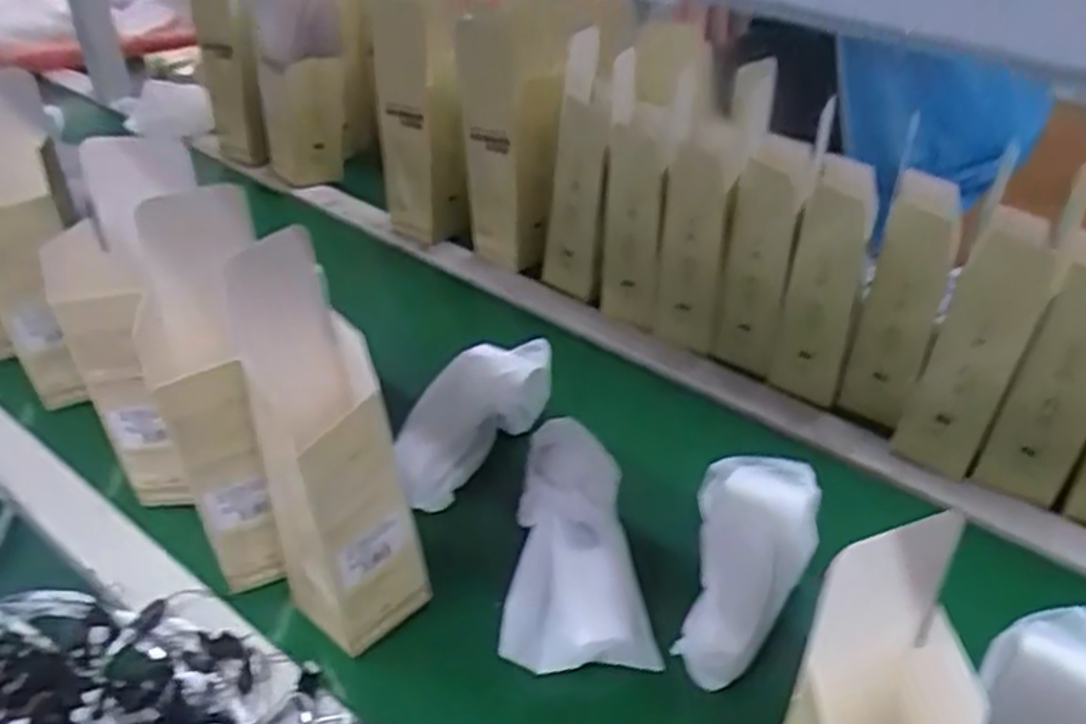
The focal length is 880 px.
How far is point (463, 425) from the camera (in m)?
0.64
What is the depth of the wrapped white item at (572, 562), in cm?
55.9
